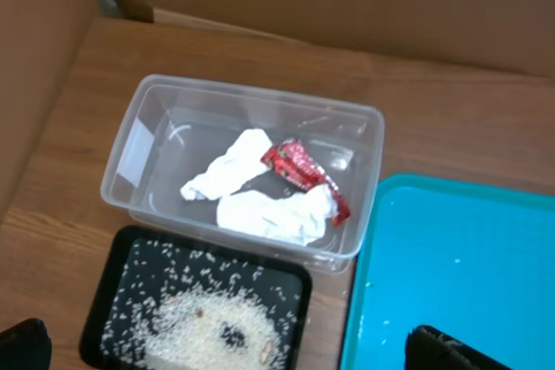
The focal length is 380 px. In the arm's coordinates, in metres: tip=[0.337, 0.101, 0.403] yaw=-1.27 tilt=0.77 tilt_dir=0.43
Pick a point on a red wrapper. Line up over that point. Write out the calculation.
Red wrapper: at (286, 159)
Where the gripper would land: (269, 329)
Error right in the picture ~ 0.030 m
Error up in the picture ~ 0.220 m
Picture right, in the arm's axes = (cos(yaw), sin(yaw)) = (cos(-1.27), sin(-1.27)) = (0.296, -0.955)
Picture up, in the arm's axes = (-sin(yaw), cos(yaw)) = (0.955, 0.296)
Move = error right * picture right + error up * picture up = 0.030 * (0.296, -0.955) + 0.220 * (0.955, 0.296) = (0.219, 0.036) m
Target = tip + move = (0.337, 0.101) + (0.219, 0.036) = (0.556, 0.137) m
Length of the move = sqrt(0.219**2 + 0.036**2) = 0.222 m
Lined up before the move (within 0.02 m)? 0.222 >= 0.02, so no
